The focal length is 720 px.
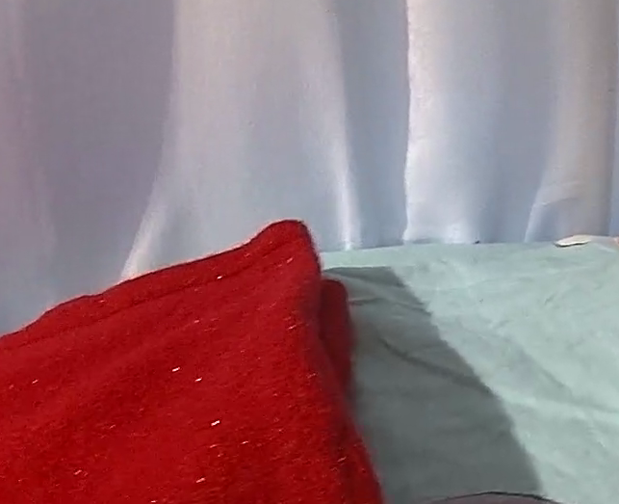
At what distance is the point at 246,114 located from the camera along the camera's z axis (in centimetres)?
44.0

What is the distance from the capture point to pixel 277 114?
0.44 metres

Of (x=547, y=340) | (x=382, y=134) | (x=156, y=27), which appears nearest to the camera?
(x=547, y=340)

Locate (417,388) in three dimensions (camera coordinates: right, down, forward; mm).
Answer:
(48, 60, 313)

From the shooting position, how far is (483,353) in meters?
0.33

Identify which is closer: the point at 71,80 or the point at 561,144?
the point at 71,80

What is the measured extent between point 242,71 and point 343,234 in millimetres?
130

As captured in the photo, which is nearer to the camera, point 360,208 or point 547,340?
point 547,340

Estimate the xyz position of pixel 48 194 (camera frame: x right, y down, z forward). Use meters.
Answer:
(-0.164, -0.041, 0.436)

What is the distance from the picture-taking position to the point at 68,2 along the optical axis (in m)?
0.39

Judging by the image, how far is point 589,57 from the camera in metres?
0.44

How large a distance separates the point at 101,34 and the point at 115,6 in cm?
1.9

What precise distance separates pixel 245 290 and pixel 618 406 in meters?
0.17

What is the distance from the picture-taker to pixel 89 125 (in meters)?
0.42

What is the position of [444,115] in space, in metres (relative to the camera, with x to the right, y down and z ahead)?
(0.085, -0.090, 0.451)

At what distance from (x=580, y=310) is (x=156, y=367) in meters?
0.21

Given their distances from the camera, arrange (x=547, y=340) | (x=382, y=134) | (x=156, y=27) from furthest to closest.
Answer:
(x=382, y=134), (x=156, y=27), (x=547, y=340)

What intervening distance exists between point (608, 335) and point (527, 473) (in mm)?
99

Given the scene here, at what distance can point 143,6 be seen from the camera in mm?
400

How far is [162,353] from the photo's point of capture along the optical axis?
252 mm

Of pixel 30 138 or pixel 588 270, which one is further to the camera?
pixel 30 138

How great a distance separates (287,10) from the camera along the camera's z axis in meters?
0.41

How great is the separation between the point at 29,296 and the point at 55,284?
2.0cm
